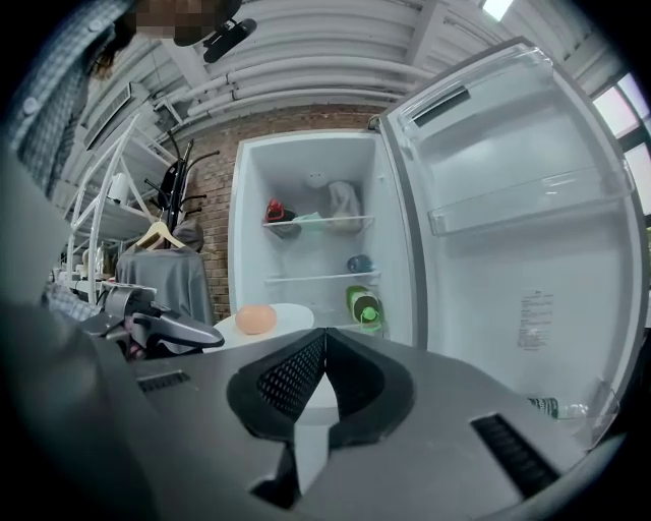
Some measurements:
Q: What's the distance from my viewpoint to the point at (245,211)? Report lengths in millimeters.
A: Around 401 mm
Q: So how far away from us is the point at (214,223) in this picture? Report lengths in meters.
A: Around 0.939 m
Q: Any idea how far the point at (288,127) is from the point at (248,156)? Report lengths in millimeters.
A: Around 966 mm
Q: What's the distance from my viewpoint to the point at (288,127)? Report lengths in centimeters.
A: Around 102.1 cm
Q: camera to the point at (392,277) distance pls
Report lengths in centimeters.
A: Around 43.9 cm
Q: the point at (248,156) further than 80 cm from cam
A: No
